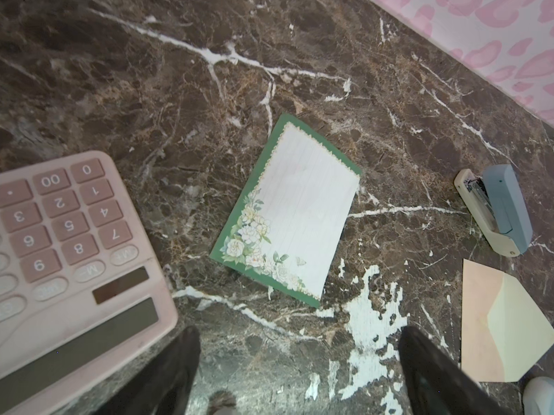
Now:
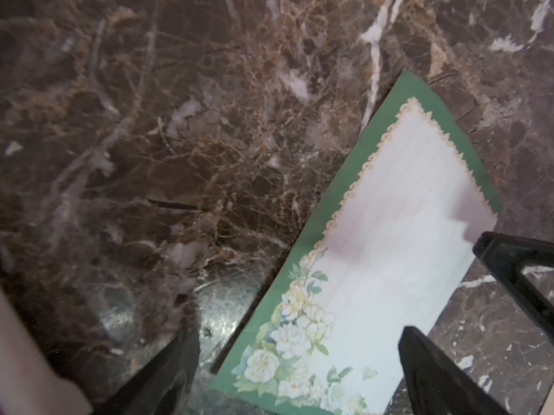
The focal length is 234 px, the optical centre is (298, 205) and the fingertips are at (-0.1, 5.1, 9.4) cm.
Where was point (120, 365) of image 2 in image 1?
[166, 243]
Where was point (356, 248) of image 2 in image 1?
[275, 188]
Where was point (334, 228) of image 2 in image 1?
[263, 179]
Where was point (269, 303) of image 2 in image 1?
[235, 215]
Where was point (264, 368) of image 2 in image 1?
[236, 249]
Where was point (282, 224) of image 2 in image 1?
[237, 178]
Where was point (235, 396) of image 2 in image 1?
[223, 264]
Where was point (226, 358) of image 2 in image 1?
[216, 243]
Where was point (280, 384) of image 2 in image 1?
[246, 258]
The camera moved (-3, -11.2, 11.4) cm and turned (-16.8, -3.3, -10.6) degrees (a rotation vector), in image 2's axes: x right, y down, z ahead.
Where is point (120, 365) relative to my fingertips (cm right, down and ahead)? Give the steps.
Match in image 1: (166, 243)
Lens distortion: small
With the camera's turn undone = (166, 243) rotated by (16.8, 3.3, 10.6) degrees = (184, 151)
Disparity in y = 151 - 365 = -214 px
Pixels from centre = 151 - 205 = -54 px
Depth = (focal length * move down - pixels from centre * move ahead) / disparity = (234 * (-11.2) - (-54) * 11.4) / (-214) = (-2620.8 - (-615.6)) / (-214) = -2005.2 / (-214) = 9.4 cm
Right of the camera ~ -7.1 cm
Down from the camera ~ 6.0 cm
Offset = (right, down, depth) - fingertips = (-7.1, 6.0, 9.4) - (-0.1, 5.1, 9.4) = (-7.0, 0.9, 0.0) cm
If I closed now, would that point be between the fingertips? no
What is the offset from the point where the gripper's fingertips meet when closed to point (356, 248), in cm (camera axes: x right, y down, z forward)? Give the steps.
Match in image 1: (275, 188)
Lens distortion: small
With the camera's turn undone = (275, 188) rotated by (16.8, 3.3, 10.6) degrees = (298, 113)
Disparity in y = 113 - 248 = -135 px
Pixels from centre = 113 - 205 = -92 px
Depth = (focal length * move down - pixels from centre * move ahead) / disparity = (234 * (-11.2) - (-92) * 11.4) / (-135) = (-2620.8 - (-1048.8)) / (-135) = -1572 / (-135) = 11.6 cm
Right of the camera = (x - centre x) * depth / focal length = (356 - 298) * 11.6 / 234 = 2.9 cm
Down from the camera = (y - centre y) * depth / focal length = (248 - 205) * 11.6 / 234 = 2.1 cm
Offset = (right, down, depth) - fingertips = (2.9, 2.1, 11.6) - (-0.1, 5.1, 9.4) = (3.0, -3.0, 2.2) cm
If I closed now, would that point be between the fingertips? no
